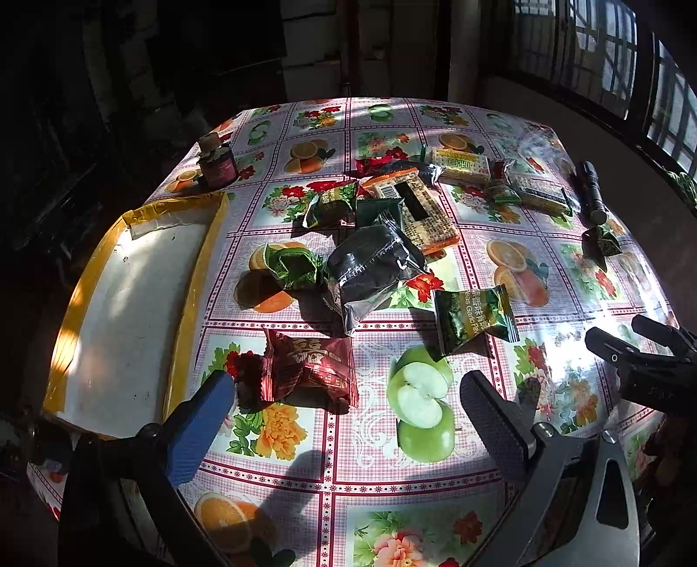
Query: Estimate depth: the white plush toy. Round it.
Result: not visible
Query: Point to a red packet.
Result: [312, 371]
Query: What's the spatial distance between pixel [227, 166] and the orange cracker pack seen at [418, 210]? Round it.
Result: 30 centimetres
Query: How far back from the lens is the black packet seen at [375, 266]? Round it.
Result: 20 centimetres
Query: Estimate how far pixel [156, 237] lies from the small dark jar seen at [218, 164] in the physical scene. Round it.
Result: 14 centimetres
